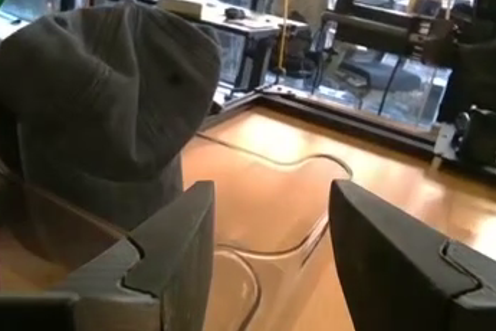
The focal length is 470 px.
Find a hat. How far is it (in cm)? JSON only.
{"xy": [102, 75], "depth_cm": 28.1}
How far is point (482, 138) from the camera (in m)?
0.687
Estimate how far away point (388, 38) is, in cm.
112.8
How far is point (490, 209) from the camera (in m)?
0.598
